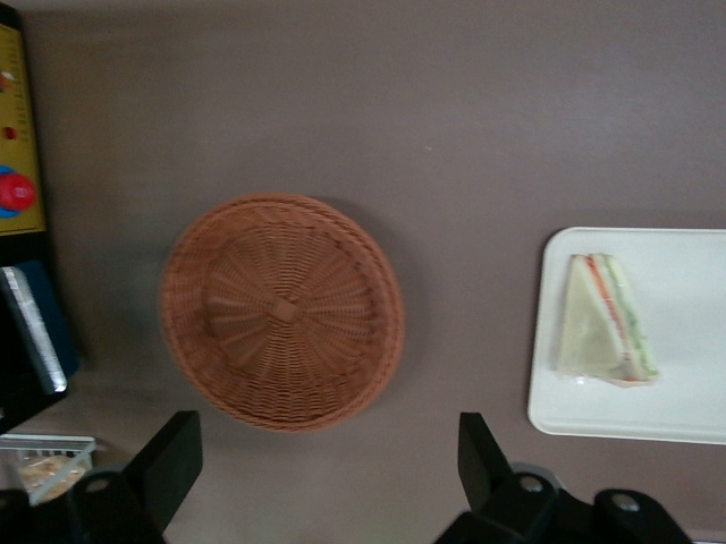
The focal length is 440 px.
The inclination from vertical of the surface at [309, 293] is 87°.
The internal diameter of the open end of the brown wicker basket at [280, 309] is 10.7 inches.
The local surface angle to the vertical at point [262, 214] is 33°.
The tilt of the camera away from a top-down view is 14°.
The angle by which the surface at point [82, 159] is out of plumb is 90°.
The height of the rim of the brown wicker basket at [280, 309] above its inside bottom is 1.9 inches.
